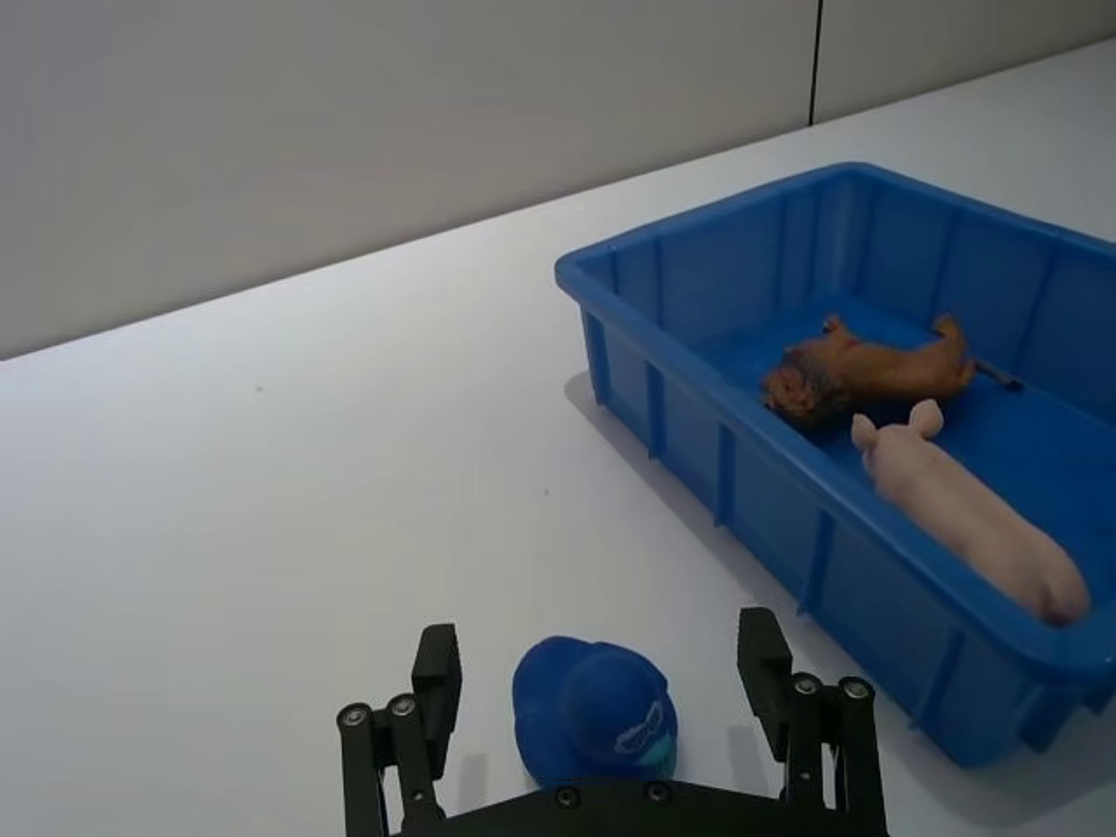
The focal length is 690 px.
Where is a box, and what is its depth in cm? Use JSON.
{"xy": [698, 264], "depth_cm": 32.0}
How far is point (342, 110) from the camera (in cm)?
44.9
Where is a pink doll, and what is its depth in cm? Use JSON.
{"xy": [966, 522], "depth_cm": 18.9}
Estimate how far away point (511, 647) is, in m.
0.225
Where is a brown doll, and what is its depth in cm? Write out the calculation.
Pixel: (865, 372)
Edges: (762, 384), (964, 343)
Span in the image = √((964 − 762)² + (384 − 343)²) = 206 px
Actual span ≈ 8.5 cm
Distance = focal length × actual span / span in the image = 690 × 8.5 / 206 = 28.5 cm
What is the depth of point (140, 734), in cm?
21.1
